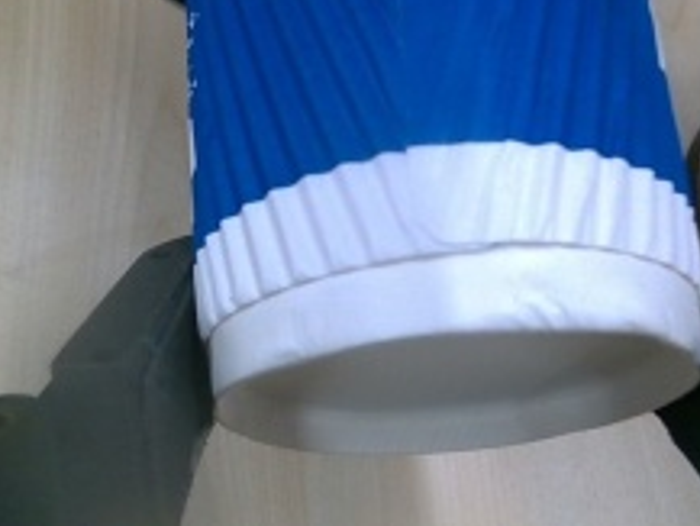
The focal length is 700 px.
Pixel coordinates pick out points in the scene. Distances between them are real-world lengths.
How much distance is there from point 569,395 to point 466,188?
3.8 cm

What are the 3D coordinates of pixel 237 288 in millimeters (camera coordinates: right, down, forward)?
(-11, 2, 68)

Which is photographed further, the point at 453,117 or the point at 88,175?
the point at 88,175

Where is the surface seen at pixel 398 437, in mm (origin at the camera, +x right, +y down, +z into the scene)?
(6, 22, 92)

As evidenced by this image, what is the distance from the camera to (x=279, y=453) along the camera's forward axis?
0.191 m

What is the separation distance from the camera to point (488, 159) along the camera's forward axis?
6.2 cm

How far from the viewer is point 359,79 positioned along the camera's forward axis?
0.214 ft

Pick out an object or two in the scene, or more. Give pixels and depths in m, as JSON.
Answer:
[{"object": "cup", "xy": [427, 46], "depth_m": 0.065}]

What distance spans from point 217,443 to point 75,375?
129 mm

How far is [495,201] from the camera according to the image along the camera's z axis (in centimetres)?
6.2

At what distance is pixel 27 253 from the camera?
206 millimetres

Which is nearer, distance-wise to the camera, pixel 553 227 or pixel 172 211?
pixel 553 227

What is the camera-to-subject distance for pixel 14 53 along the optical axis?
22.4cm

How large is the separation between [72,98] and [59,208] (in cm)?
3.7

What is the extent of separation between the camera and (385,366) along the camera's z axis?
68 millimetres

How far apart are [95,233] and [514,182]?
6.72 inches

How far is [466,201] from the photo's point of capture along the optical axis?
2.42 inches
